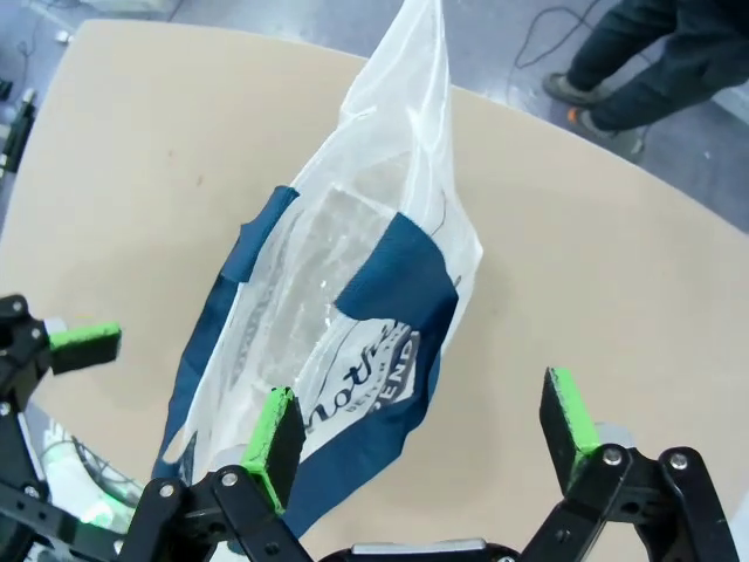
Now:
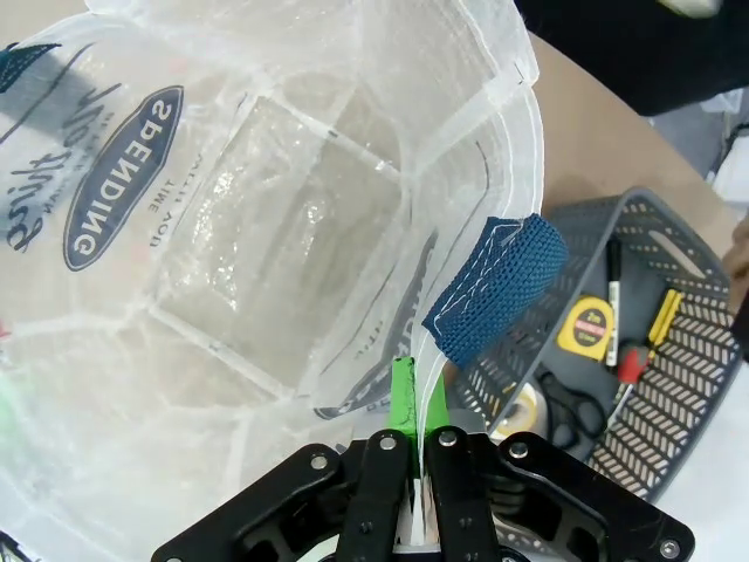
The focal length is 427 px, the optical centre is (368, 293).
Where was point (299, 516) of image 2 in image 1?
on the gripper
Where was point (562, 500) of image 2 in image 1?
on the gripper
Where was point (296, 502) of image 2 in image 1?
on the gripper
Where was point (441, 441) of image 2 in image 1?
on the gripper
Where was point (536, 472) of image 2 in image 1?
on the gripper
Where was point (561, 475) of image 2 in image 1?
on the gripper
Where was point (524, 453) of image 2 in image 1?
on the gripper
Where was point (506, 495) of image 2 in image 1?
on the gripper
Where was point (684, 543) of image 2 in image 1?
on the gripper
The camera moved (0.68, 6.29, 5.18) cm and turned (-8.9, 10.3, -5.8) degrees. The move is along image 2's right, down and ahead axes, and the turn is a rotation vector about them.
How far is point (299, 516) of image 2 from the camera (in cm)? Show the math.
In image 1: it moves with the camera, so can't triangulate
Estimated depth ≈ 8.9 cm
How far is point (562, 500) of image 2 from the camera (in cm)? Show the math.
In image 1: it moves with the camera, so can't triangulate
Estimated depth ≈ 8.0 cm
